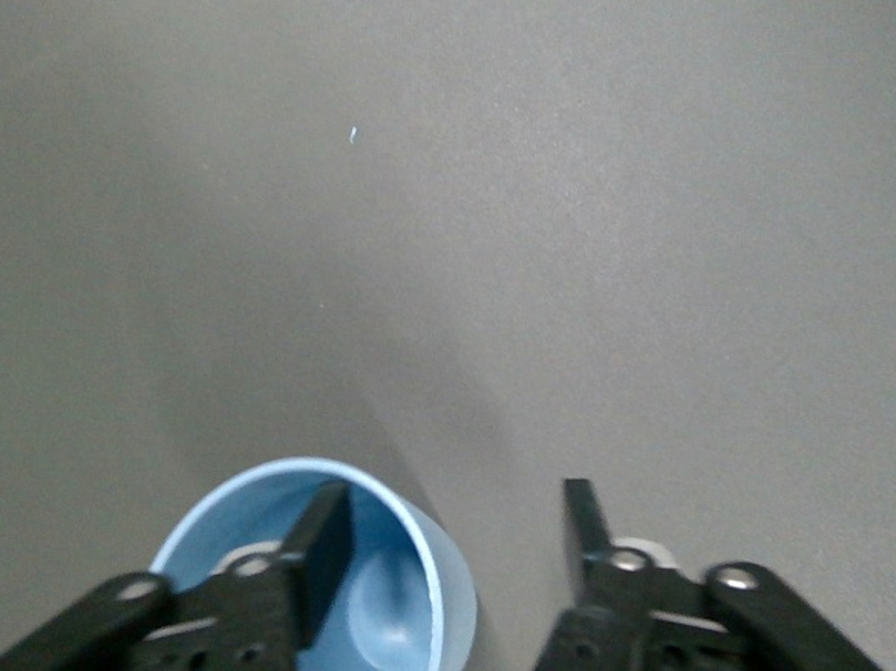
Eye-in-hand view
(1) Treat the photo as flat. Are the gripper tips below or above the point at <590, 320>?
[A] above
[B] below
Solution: B
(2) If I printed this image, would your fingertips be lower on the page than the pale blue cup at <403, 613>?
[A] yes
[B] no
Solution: B
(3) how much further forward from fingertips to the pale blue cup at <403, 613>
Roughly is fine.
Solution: 6 cm
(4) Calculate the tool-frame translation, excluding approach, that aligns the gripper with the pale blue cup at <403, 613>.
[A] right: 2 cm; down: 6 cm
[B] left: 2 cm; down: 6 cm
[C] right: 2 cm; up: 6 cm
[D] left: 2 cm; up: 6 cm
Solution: B
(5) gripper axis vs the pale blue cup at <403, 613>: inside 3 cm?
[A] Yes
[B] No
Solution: B
